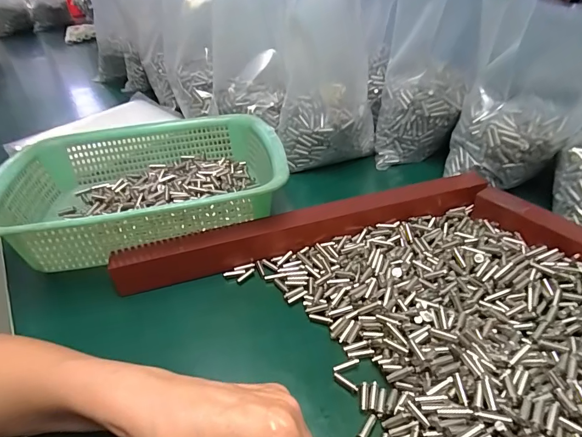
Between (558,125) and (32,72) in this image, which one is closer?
(558,125)

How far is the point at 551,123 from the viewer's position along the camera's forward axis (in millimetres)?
411

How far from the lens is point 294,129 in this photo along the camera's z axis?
511 mm

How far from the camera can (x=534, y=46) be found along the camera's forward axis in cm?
37.6

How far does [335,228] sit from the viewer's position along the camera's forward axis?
40.0 centimetres

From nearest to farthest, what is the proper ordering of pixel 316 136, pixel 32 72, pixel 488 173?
pixel 488 173 < pixel 316 136 < pixel 32 72

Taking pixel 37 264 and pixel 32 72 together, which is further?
pixel 32 72

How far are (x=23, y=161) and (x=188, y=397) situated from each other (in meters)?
0.383

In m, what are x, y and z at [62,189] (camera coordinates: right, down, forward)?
(-0.298, -0.038, 0.502)

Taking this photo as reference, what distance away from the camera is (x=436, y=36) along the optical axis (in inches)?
18.33

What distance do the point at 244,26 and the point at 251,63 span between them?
6.7cm

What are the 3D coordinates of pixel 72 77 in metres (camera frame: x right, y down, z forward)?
(-0.708, -0.458, 1.256)

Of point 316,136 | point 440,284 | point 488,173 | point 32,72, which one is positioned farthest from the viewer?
point 32,72

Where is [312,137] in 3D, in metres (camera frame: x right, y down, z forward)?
(0.028, -0.105, 0.501)

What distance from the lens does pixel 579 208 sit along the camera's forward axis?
370 mm

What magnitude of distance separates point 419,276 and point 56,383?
0.282 m

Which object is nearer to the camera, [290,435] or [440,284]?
[290,435]

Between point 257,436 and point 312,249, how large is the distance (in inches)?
8.74

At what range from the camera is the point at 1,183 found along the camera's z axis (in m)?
0.397

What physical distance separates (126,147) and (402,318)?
0.412m

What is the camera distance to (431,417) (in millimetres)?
238

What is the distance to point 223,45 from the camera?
614mm

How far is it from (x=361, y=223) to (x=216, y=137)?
9.72 inches
